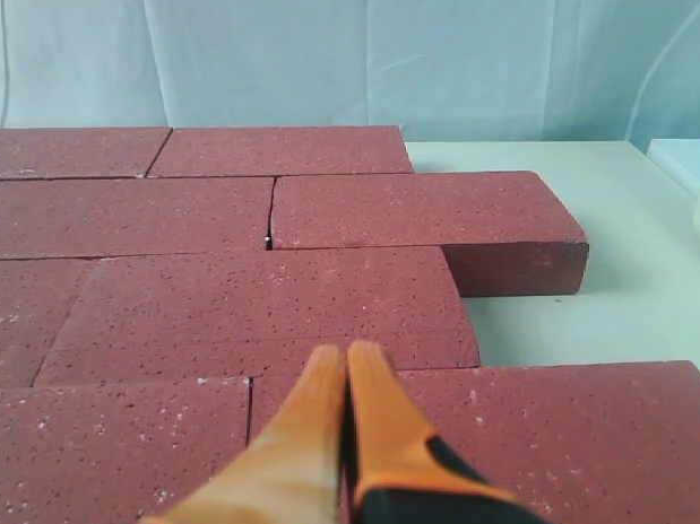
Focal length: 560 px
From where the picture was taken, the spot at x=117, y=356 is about 31.0 cm away.
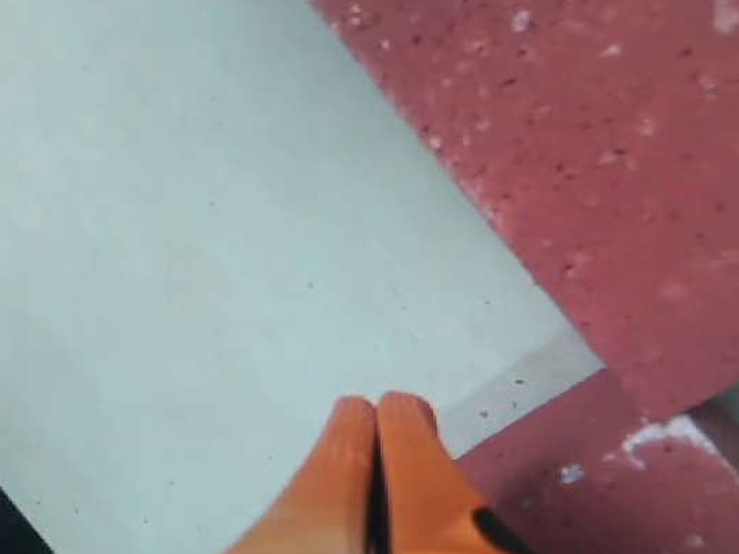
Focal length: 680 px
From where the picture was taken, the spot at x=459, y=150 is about 13.8 cm away.
